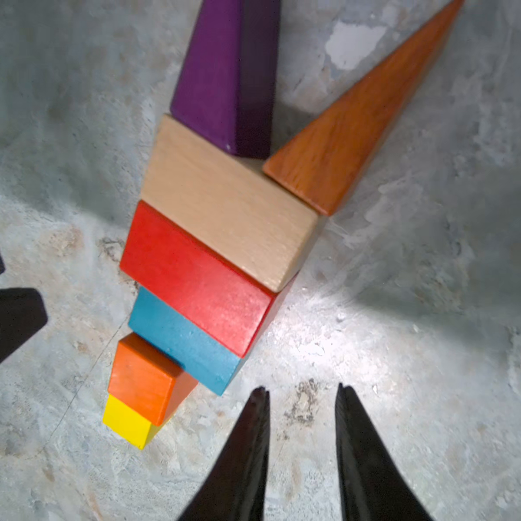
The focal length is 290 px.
**Find the left/right offset of the purple wedge at (222, 77) relative to the tips of the gripper. Round it.**
left 2 centimeters

**quick one: wrist camera frame, up or down for the fingers to point at the purple wedge at (222, 77)**
up

**Homework: given the wrist camera view, must the robot's hand move up or down to point directly at the brown wedge at (351, 130)?**
up

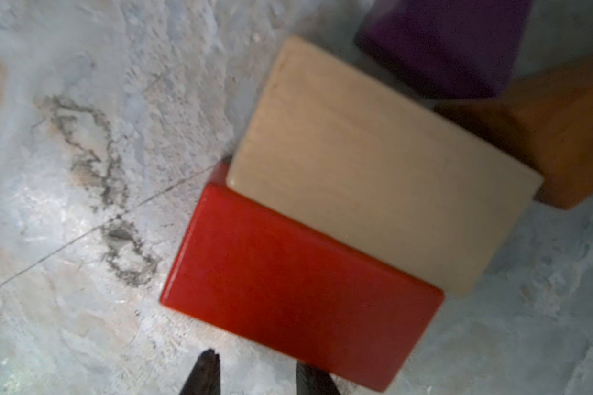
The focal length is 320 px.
**Find the left/right offset of the red block relative to the tips of the gripper. Round it.**
right 1 centimeter

**quick one: wrist camera frame, up or down for the fingers to point at the red block**
up

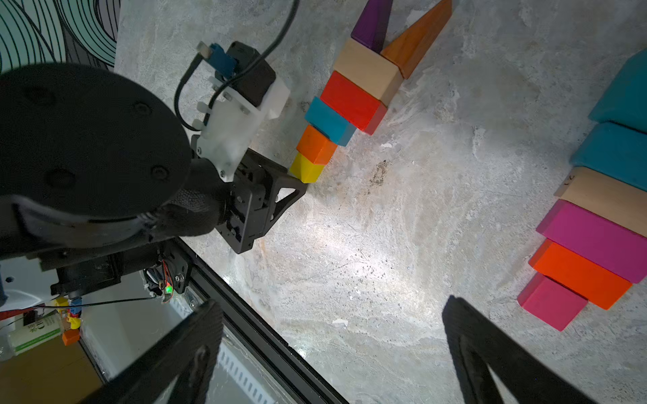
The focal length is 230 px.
**Find the left/right offset of the brown wedge at (416, 35) relative to the tips of the gripper. Round it.**
right 7 centimeters

**quick one: wrist camera frame, up or down for the fingers to point at the brown wedge at (416, 35)**
up

